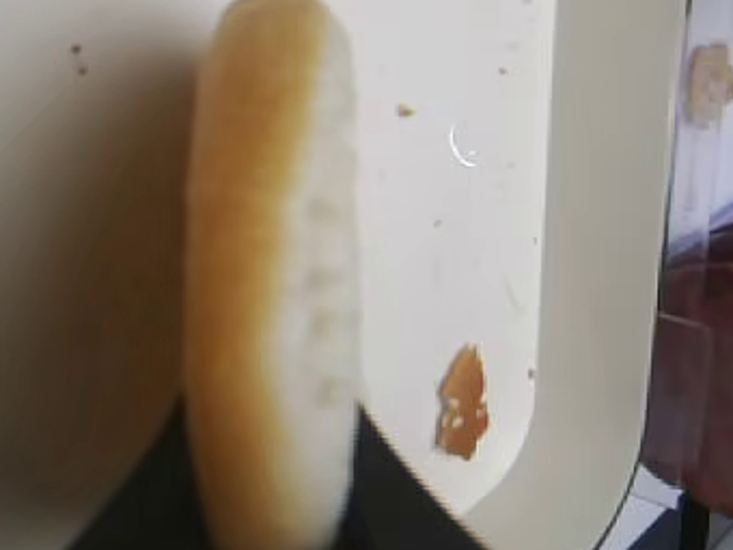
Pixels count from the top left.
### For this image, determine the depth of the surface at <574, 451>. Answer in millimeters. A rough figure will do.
263 millimeters

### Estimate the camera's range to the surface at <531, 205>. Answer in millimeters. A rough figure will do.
240 millimeters

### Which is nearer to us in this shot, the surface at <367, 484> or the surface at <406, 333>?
the surface at <367, 484>

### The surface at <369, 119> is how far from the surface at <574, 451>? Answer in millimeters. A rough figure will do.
115 millimeters

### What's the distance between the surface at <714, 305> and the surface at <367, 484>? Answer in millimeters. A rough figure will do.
185 millimeters

